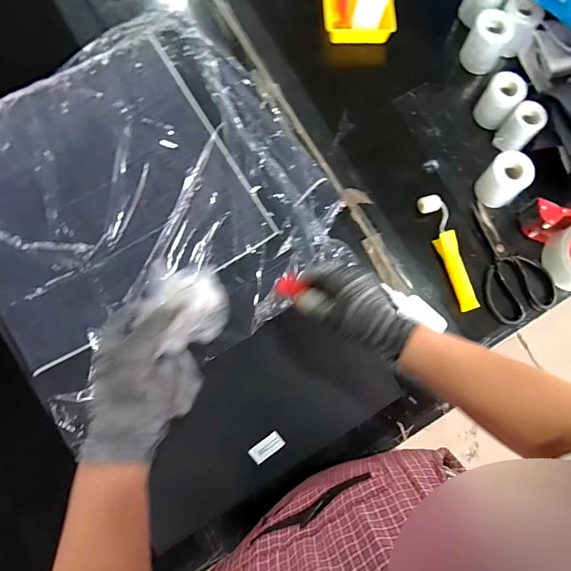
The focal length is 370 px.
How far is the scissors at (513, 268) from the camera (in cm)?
62.8
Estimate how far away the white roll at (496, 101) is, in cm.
64.5
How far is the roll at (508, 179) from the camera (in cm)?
62.5
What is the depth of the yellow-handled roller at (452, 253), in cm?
61.5
